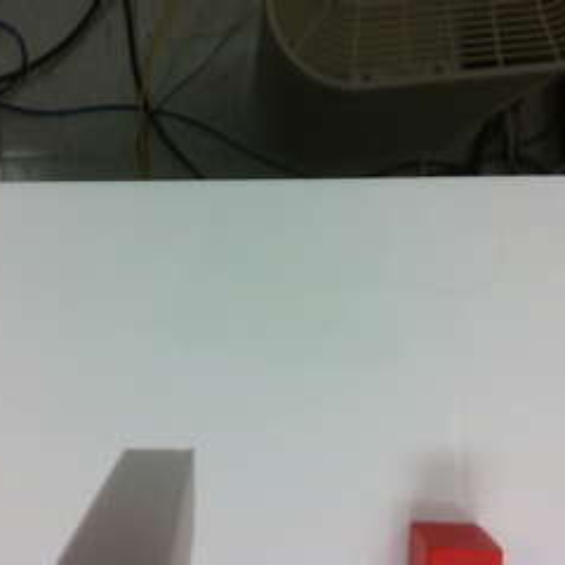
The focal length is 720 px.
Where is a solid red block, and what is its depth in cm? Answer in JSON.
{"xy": [455, 542], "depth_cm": 27.6}
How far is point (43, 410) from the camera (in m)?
0.299
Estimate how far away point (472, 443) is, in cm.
30.0
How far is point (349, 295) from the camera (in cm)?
30.0
